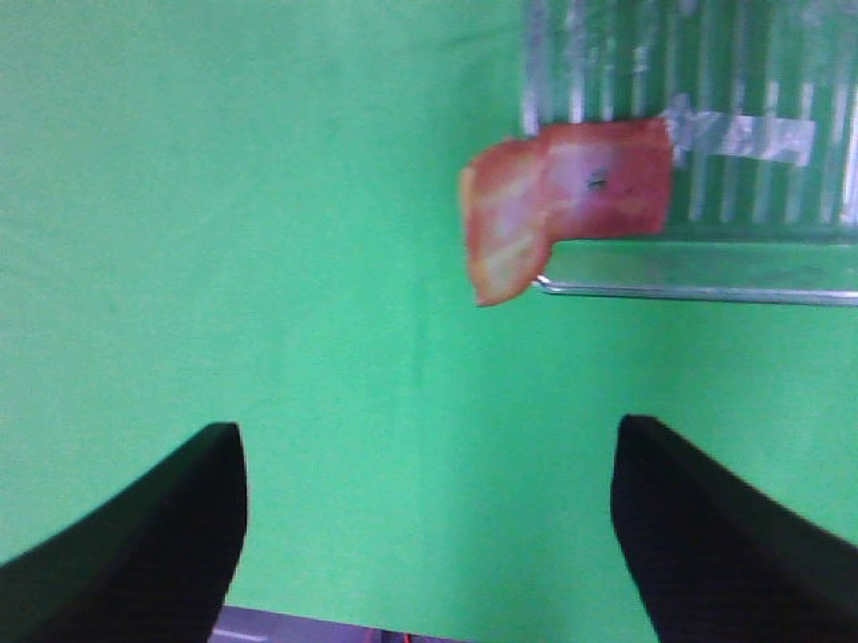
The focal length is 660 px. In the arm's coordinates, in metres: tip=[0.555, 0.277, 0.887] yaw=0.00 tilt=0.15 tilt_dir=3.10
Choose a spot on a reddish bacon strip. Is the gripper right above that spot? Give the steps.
Reddish bacon strip: at (587, 180)
Going straight down, the gripper lands at: (480, 239)
Offset right in the image ≈ 0.039 m
Offset up in the image ≈ 0.027 m
Image right, in the arm's axes = (cos(yaw), sin(yaw)) = (cos(0.00), sin(0.00)) = (1.000, 0.000)
Image up, in the arm's axes = (-sin(yaw), cos(yaw)) = (0.000, 1.000)
Move = offset right · image right + offset up · image up = 0.039 · (1.000, 0.000) + 0.027 · (0.000, 1.000) = (0.039, 0.027) m
Target = tip + move = (0.555, 0.277) + (0.039, 0.027) = (0.594, 0.304) m
Distance to move = √(0.039² + 0.027²) = 0.047 m
Lined up (within 0.02 m)? 0.047 ≥ 0.02, so no
